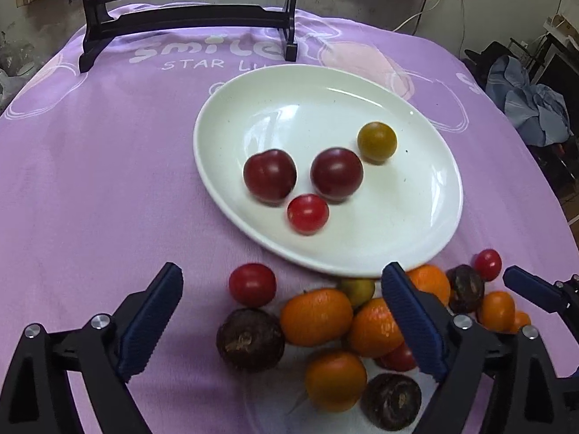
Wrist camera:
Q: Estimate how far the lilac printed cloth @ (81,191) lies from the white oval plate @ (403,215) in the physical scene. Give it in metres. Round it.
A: I'd say 0.30 m.
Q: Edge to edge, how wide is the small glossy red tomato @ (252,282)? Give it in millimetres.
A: 30 mm
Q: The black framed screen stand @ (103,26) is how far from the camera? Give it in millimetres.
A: Looks like 332 mm.
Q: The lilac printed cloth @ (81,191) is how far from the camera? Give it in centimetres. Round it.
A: Roughly 20 cm.
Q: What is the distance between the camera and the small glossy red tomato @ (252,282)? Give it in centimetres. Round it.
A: Somewhere near 16 cm.
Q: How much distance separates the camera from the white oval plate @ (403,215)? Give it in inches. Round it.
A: The camera is 9 in from the white oval plate @ (403,215).
